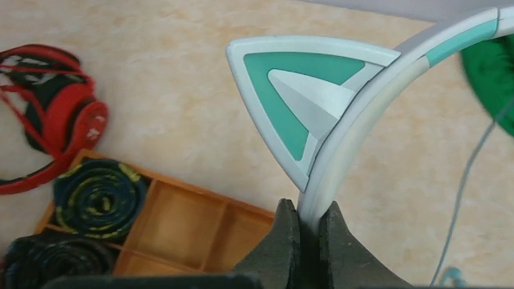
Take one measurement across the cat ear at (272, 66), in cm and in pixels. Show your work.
Actual span ~ 3.9 cm
Opposite edges: (235, 41), (341, 115)
Span in the image = sqrt((341 - 235)**2 + (115 - 41)**2) = 129 px
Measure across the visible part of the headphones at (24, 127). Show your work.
Actual span ~ 15.9 cm
Opposite edges: (24, 45), (24, 191)
Span in the image = 191 - 45 = 146 px
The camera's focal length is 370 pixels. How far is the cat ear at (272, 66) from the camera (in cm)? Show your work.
Distance = focal length * actual span / span in the image = 370 * 3.9 / 129 = 11.2 cm
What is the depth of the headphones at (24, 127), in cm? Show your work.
Distance = focal length * actual span / span in the image = 370 * 15.9 / 146 = 40.3 cm
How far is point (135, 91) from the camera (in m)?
0.504
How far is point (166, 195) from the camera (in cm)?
46.4
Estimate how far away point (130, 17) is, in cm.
53.9
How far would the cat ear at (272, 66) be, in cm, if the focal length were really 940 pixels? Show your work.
Distance = focal length * actual span / span in the image = 940 * 3.9 / 129 = 28.4 cm
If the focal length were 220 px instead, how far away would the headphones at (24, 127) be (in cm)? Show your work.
Distance = focal length * actual span / span in the image = 220 * 15.9 / 146 = 24.0 cm
